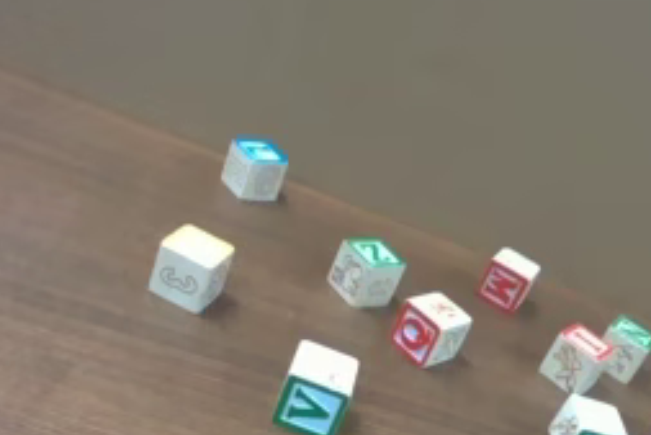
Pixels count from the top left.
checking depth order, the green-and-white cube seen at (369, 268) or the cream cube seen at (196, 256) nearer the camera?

The nearer one is the cream cube.

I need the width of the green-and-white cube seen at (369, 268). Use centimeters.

4.2 cm or so.

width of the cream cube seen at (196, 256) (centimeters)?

Close to 3.6 cm.

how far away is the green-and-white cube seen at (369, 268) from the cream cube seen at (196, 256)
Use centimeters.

My estimate is 11.0 cm.

